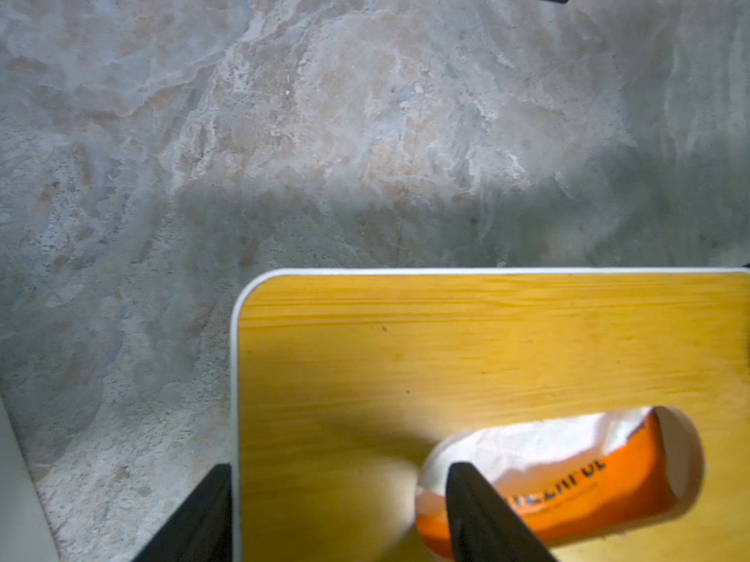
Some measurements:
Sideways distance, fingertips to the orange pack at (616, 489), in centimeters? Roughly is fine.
10 centimeters right.
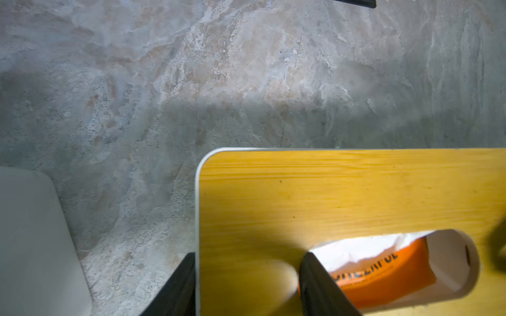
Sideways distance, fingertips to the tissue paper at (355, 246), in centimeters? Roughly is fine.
6 centimeters right.
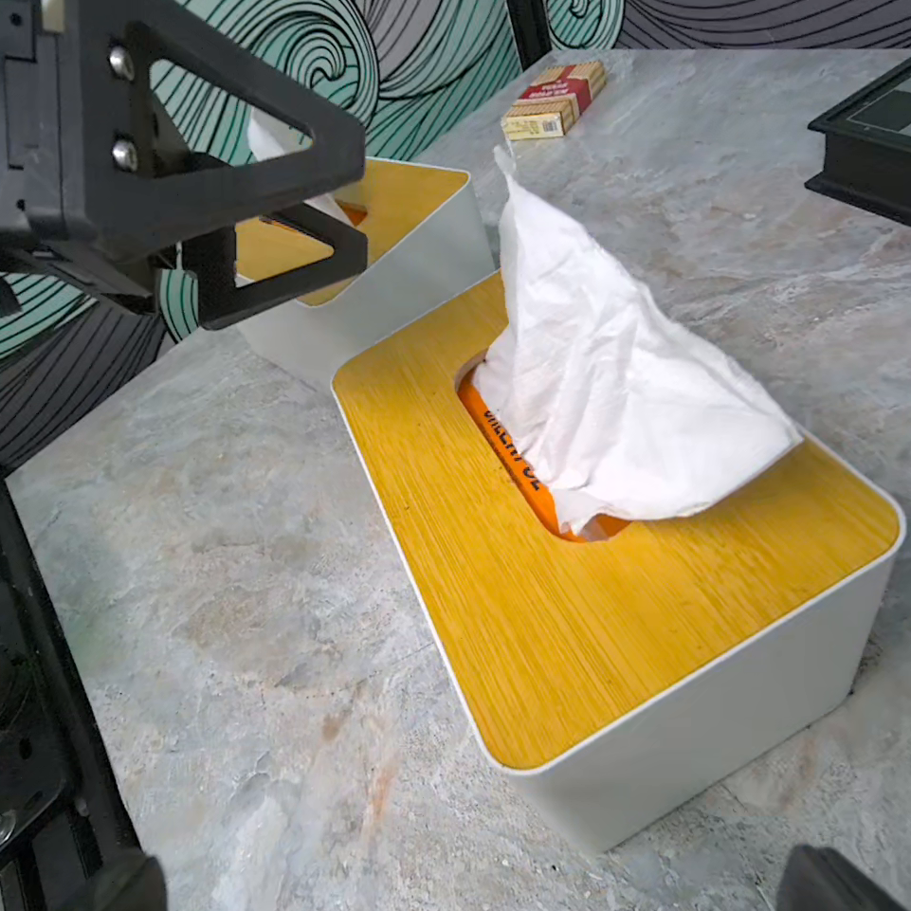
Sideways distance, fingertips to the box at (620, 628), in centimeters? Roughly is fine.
4 centimeters right.
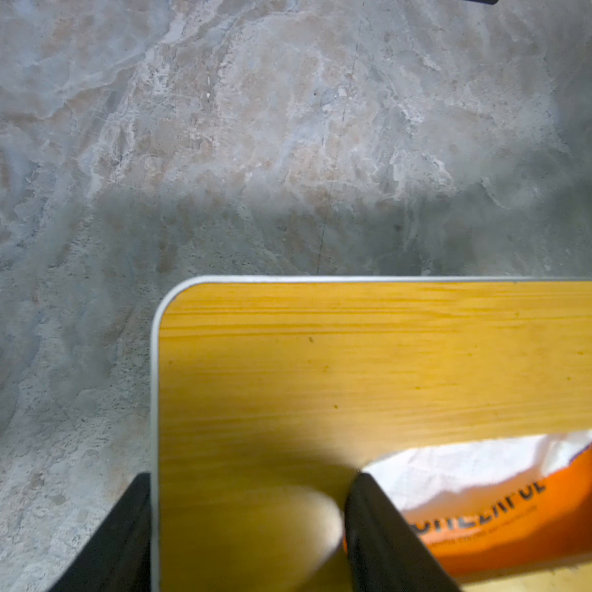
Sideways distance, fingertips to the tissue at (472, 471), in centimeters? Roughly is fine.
7 centimeters right.
